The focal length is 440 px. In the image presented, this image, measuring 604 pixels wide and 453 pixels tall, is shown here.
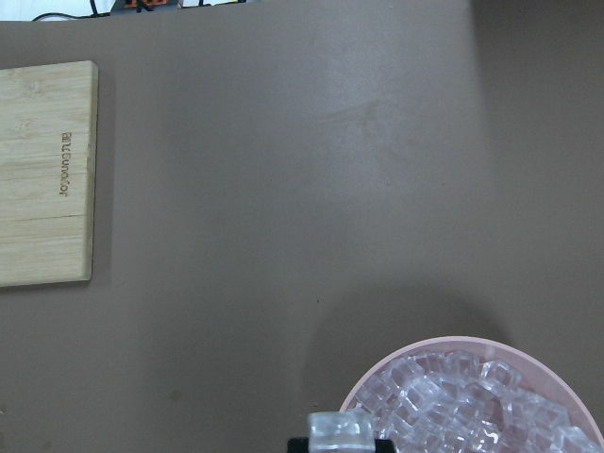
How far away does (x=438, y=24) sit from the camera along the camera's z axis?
0.482 m

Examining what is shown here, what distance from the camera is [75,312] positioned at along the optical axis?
0.437 m

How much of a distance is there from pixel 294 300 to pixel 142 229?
175 mm

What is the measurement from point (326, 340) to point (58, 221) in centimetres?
29.4

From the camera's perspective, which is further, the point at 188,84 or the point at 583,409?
the point at 188,84

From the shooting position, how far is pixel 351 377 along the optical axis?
0.410 m

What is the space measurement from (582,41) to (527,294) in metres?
0.284

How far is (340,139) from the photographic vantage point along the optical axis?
18.14 inches

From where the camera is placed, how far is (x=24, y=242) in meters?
0.439

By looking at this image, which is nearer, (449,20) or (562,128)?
(562,128)

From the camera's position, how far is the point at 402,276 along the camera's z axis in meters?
0.428

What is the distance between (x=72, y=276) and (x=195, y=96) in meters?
0.226

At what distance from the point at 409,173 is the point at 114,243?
1.023 ft

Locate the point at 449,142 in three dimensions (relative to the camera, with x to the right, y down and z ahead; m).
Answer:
(0.152, -0.086, 0.453)

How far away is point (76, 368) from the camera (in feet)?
1.397

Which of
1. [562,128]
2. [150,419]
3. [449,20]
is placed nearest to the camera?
[150,419]

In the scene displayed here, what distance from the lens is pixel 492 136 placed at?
45.2 cm

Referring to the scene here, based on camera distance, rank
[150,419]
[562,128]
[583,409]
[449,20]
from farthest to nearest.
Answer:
[449,20] > [562,128] > [150,419] > [583,409]

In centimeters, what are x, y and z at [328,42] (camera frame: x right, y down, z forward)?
(2.9, -20.3, 48.5)

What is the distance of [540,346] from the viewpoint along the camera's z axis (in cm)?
40.7

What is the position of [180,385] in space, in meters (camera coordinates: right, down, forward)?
(-0.117, 0.154, 0.418)

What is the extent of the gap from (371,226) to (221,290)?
6.41 inches

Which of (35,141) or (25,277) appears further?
(35,141)
